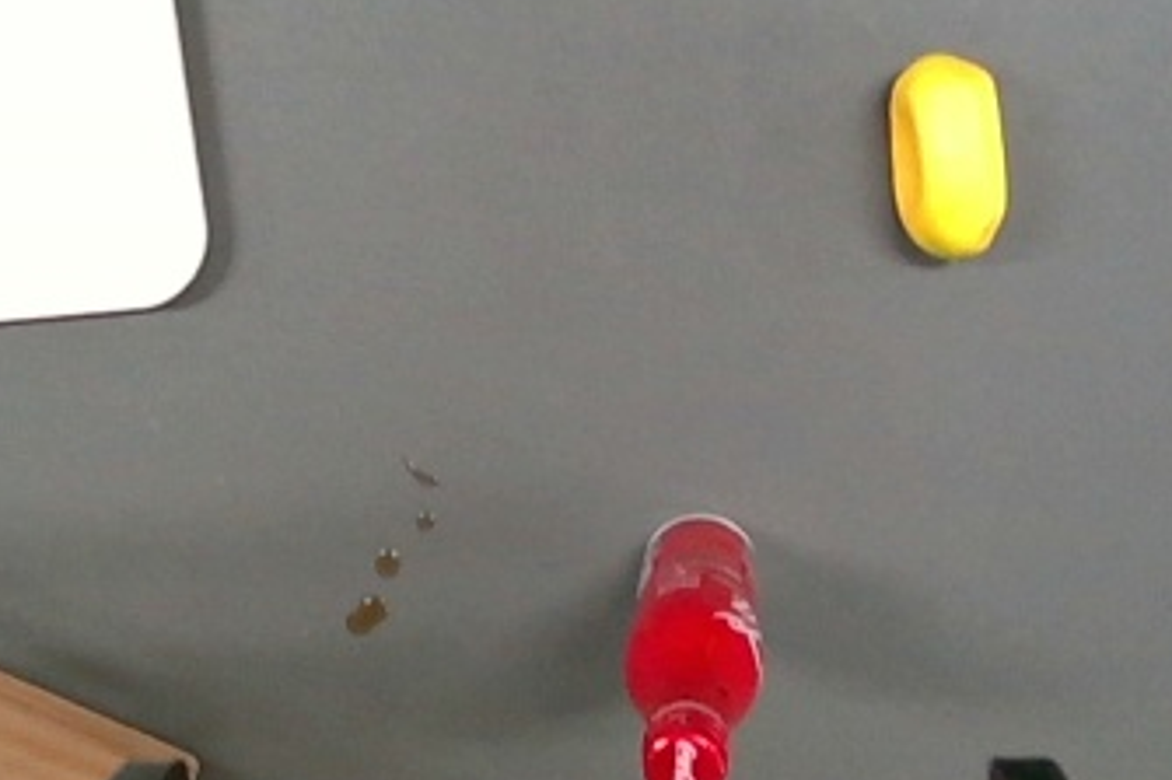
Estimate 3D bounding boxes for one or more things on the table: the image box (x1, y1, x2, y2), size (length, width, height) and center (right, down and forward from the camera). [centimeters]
1. yellow soap bar: [889, 52, 1008, 259], [7.8, 4.3, 4.6], [14.6, -9.4, 54.0] cm

